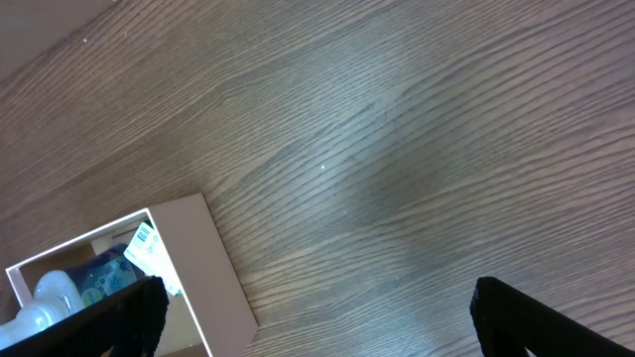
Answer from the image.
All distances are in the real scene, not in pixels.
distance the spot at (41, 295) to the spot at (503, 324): 41 cm
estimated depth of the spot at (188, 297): 30 cm
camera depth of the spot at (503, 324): 8 cm
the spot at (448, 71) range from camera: 34 cm
